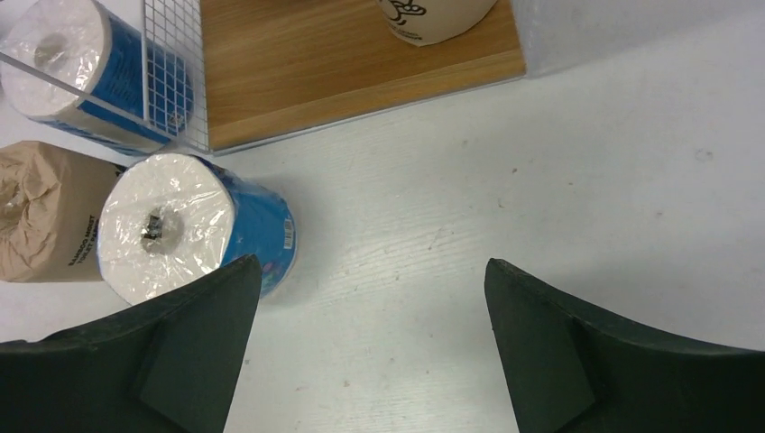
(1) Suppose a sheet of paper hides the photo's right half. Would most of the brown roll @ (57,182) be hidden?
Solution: no
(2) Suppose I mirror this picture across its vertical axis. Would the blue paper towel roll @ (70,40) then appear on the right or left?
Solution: right
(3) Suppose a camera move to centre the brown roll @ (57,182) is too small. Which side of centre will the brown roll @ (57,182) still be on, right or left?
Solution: left
